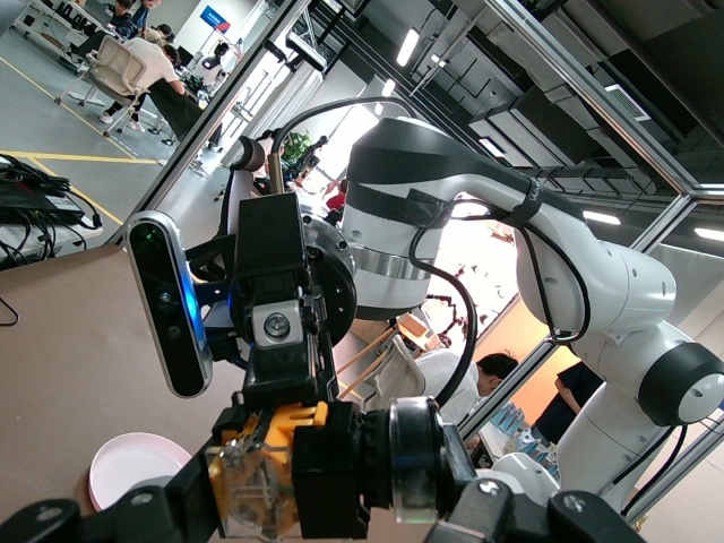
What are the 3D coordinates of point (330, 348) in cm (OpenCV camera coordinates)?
(-1.6, 3.3, 19.8)

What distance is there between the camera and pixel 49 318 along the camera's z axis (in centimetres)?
83.8

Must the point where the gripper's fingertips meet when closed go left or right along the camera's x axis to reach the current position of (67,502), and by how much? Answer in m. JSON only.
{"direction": "left", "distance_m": 0.061}

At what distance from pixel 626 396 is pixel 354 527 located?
0.516m

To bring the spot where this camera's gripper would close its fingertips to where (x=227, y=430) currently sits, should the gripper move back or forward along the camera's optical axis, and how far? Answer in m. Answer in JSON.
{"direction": "back", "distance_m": 0.031}

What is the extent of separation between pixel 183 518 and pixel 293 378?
1.99 inches

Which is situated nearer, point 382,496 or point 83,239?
point 382,496

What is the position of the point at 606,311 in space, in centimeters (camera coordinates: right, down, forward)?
(24.1, 3.5, 43.5)

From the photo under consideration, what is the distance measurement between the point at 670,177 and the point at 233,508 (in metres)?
1.480

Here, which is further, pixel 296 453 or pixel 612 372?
pixel 612 372

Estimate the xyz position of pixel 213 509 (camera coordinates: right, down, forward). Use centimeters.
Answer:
(-4.4, 6.7, 12.4)

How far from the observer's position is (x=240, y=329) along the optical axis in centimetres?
20.9

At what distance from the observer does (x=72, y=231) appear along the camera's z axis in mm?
1115

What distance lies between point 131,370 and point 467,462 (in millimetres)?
915

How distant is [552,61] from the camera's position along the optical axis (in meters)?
1.149

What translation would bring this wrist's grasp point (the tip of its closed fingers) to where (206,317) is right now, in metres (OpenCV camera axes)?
(-0.073, -0.041, 0.064)

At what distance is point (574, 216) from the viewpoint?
1.345ft

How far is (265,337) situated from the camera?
0.478 ft

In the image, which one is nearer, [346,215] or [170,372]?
[170,372]

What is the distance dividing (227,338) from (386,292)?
0.171 metres

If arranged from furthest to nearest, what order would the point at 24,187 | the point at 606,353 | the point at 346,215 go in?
1. the point at 24,187
2. the point at 606,353
3. the point at 346,215

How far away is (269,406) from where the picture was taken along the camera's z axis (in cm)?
13.6

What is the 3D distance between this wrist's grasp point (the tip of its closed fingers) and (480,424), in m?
1.425

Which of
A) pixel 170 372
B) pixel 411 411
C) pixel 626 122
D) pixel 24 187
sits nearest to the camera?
pixel 411 411

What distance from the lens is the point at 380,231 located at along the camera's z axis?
36.0 cm

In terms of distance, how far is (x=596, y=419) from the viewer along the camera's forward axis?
56.5cm

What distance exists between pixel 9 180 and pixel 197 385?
1135 mm
